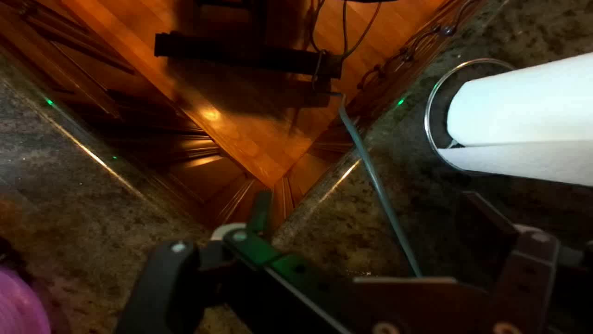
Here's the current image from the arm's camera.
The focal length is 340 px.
the point at [57, 36] z distance from camera = 675 millimetres
measured depth of the point at [72, 122] = 360 millimetres
which nearer the point at [574, 33] vs the point at [154, 280] = the point at [154, 280]
